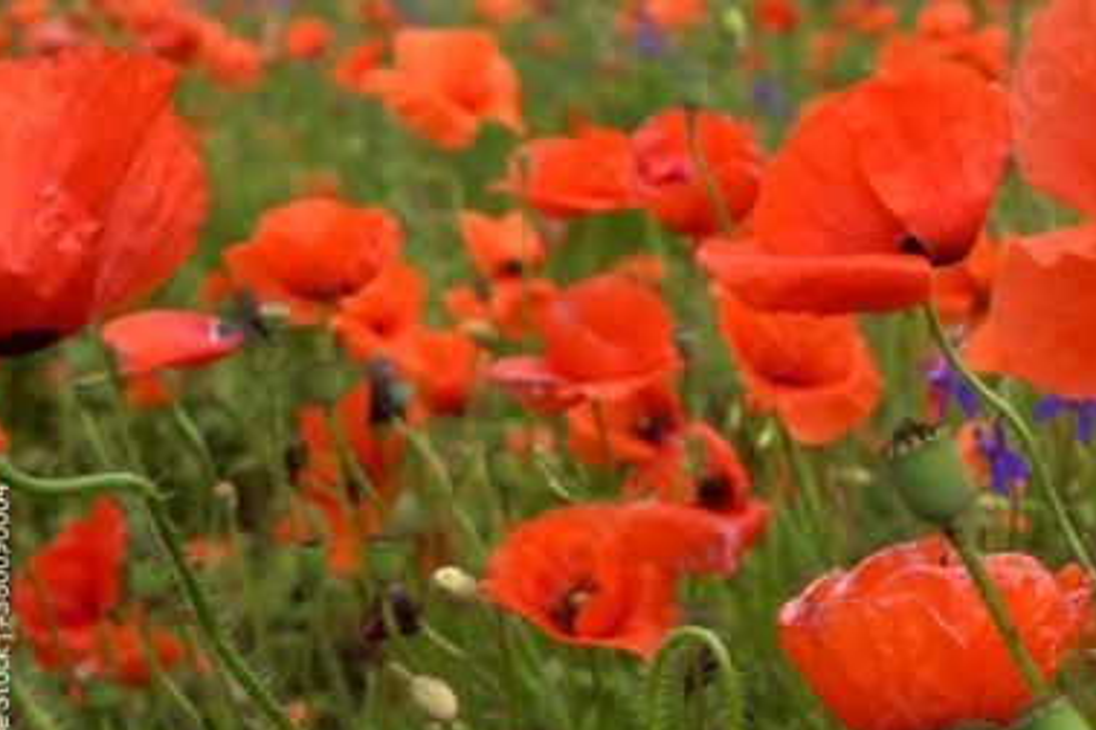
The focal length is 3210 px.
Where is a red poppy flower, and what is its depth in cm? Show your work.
Position in the image: (926, 638)
Endpoints: (793, 661), (1080, 615)
Size in the image = √((1080 - 793)² + (661 - 615)²) = 291 px
Physical size ≈ 5.5 cm
Depth = focal length · physical size / size in the image = 3210 · 5.5 / 291 = 60.7 cm
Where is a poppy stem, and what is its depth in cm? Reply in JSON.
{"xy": [1056, 511], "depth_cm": 60.0}
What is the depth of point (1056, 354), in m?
0.568
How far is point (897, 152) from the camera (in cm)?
63.7
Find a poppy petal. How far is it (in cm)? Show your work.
Position in the image: (169, 340)
Endpoints: (105, 343), (245, 337)
Size in the image = √((245 - 105)² + (343 - 337)²) = 140 px
Physical size ≈ 4.1 cm
Depth = focal length · physical size / size in the image = 3210 · 4.1 / 140 = 94.0 cm
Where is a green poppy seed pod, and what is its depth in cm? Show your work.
Position in the image: (929, 473)
Endpoints: (903, 421), (955, 522)
Size in the image = √((955 - 903)² + (522 - 421)²) = 114 px
Physical size ≈ 2.0 cm
Depth = focal length · physical size / size in the image = 3210 · 2.0 / 114 = 56.3 cm
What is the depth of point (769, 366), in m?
0.897
